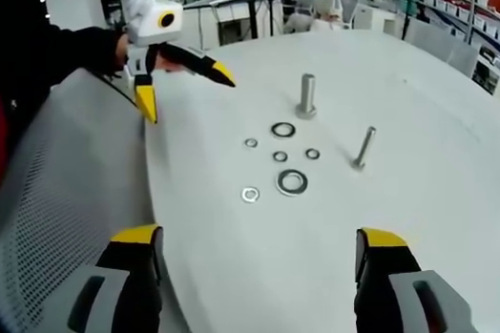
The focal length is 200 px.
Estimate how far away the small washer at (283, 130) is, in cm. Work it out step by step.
True span ≈ 3.4 cm
Edges: (271, 130), (295, 130)
Span in the image = 295 - 271 = 24 px
Depth = focal length · true span / span in the image = 200 · 3.4 / 24 = 28.3 cm
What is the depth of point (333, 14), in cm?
186.0
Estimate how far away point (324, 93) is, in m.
0.352
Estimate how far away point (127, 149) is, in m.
0.282
